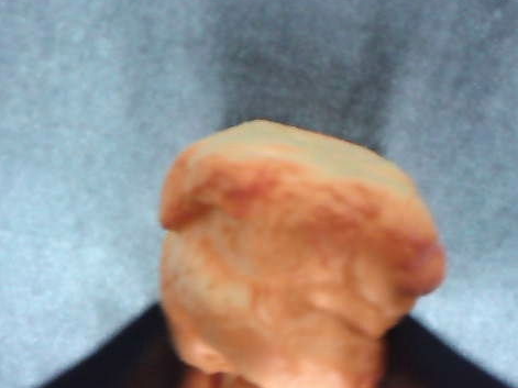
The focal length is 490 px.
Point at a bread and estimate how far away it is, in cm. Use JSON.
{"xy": [297, 277], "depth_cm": 7.7}
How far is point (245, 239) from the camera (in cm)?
8.0
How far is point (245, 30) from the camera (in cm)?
11.2
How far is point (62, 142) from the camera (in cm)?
12.9
